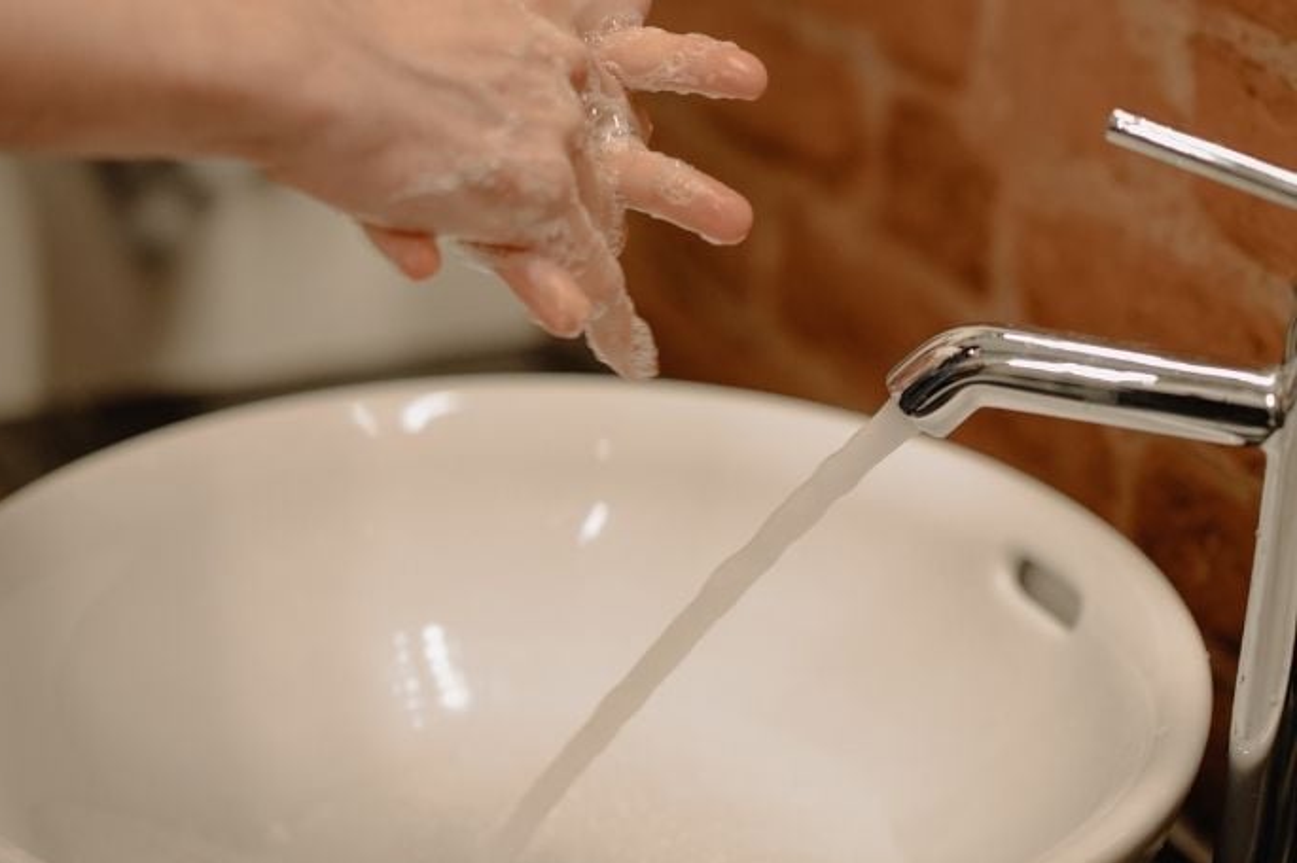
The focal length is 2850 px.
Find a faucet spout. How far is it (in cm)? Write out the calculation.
Position in the image: (1083, 387)
Edge pixels: (894, 371), (1284, 405)
Size in pixels = √((1284 − 894)² + (405 − 371)²) = 391 px
Actual size ≈ 10.5 cm
Depth = focal length × actual size ÷ size in pixels = 2850 × 10.5 ÷ 391 = 76.5 cm
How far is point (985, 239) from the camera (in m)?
1.06
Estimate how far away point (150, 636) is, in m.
0.96
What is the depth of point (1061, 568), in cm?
89.9
